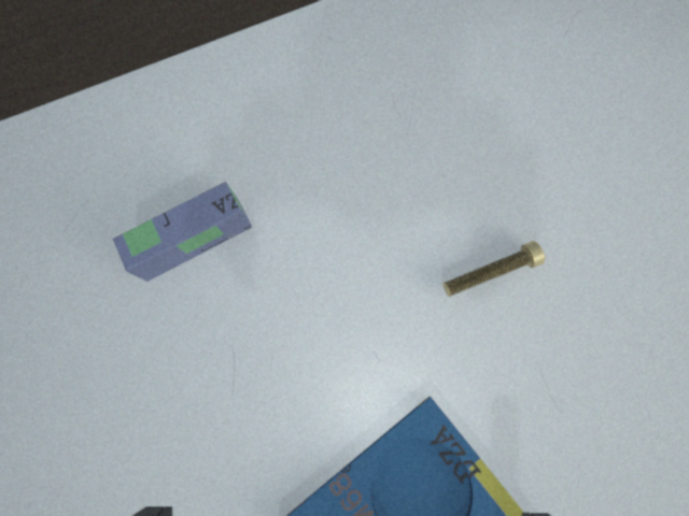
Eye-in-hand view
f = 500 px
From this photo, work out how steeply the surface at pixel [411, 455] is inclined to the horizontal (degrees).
Approximately 0 deg
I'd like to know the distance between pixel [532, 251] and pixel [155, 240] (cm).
Approximately 17.9 centimeters
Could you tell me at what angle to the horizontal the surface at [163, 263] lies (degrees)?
Approximately 90 deg
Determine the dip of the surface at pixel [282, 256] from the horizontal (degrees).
Approximately 0 deg
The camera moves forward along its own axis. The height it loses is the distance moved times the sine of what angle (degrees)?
Approximately 74 deg
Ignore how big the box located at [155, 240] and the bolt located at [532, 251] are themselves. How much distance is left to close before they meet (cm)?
Approximately 10.1 centimeters
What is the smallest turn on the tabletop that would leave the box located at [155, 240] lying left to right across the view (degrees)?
Approximately 28 deg
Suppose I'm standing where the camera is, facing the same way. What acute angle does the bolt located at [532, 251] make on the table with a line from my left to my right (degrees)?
Approximately 22 deg
